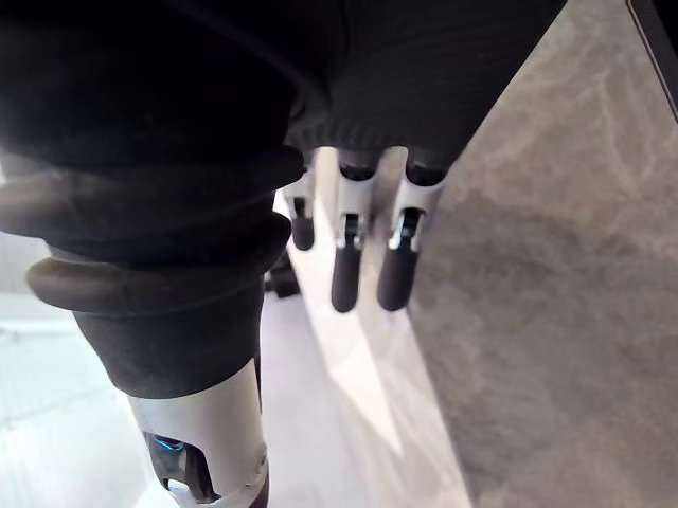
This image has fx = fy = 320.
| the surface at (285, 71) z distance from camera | 5 cm. |
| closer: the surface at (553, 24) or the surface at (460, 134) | The surface at (460, 134). |
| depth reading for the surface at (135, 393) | 6 cm. |
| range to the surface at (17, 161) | 4 cm. |
